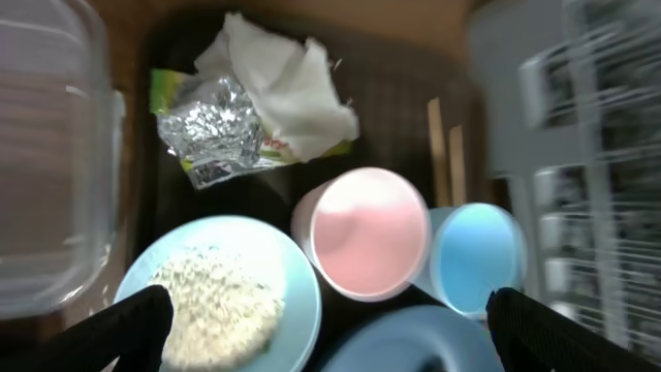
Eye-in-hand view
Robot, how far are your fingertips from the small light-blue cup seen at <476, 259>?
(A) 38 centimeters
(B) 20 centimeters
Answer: B
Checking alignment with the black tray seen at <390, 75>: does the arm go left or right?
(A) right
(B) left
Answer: A
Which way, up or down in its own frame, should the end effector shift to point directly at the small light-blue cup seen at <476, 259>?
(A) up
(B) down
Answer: B
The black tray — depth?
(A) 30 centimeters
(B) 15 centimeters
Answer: A
